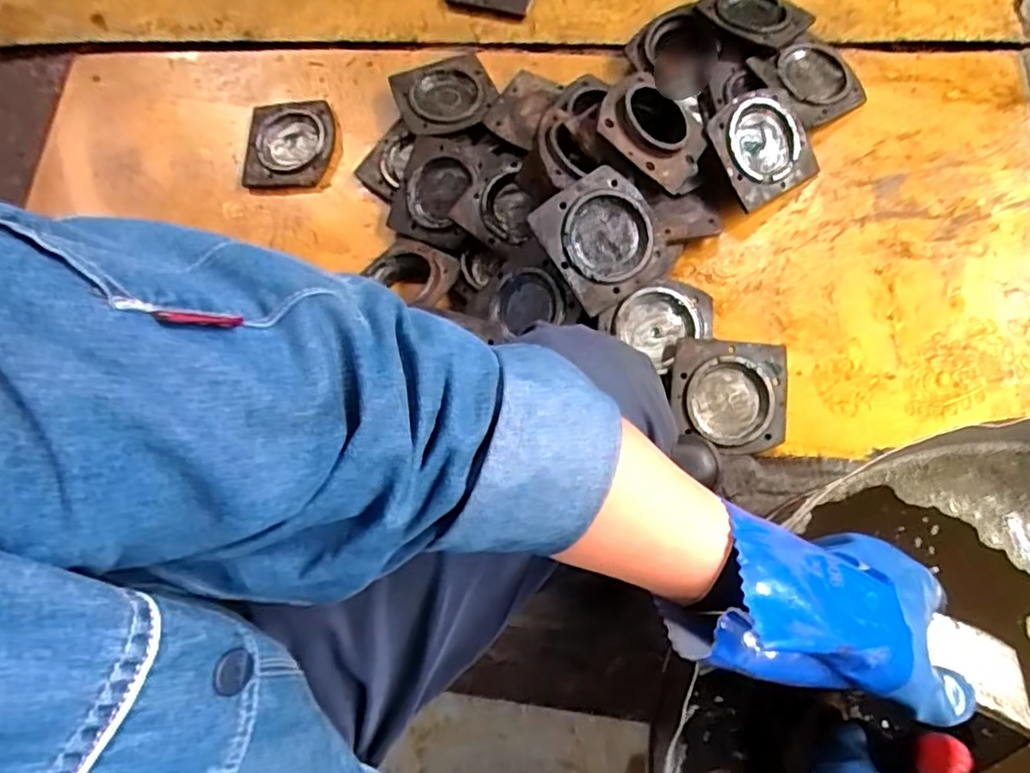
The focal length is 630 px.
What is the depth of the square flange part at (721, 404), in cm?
88.4
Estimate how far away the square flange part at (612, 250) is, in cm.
91.2
